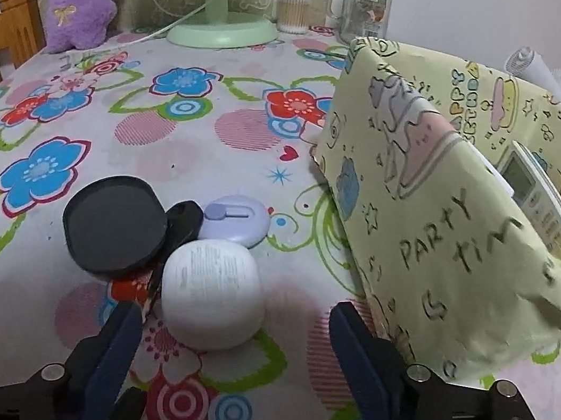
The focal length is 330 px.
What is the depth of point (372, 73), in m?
0.122
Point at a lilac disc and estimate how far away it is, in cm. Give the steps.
Location: (235, 220)
Edges: (204, 214), (269, 225)
Size in the image = √((269 - 204)² + (225 - 214)²) = 66 px
Physical size ≈ 3.6 cm
Depth = focal length · physical size / size in the image = 330 · 3.6 / 66 = 18.0 cm
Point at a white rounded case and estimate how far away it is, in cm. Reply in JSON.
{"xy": [212, 294], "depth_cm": 13.2}
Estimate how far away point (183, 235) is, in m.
0.163
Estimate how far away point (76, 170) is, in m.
0.222
